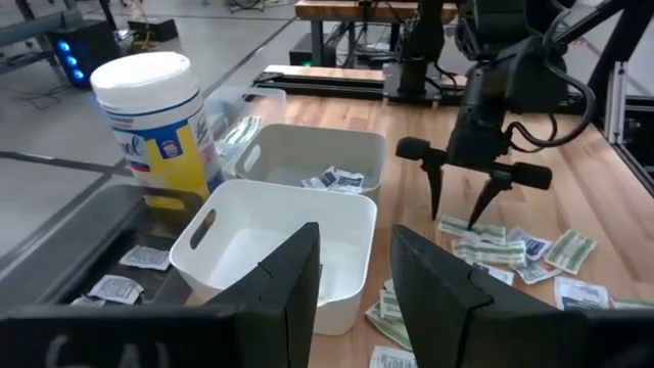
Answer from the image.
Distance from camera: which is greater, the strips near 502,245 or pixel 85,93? Pixel 85,93
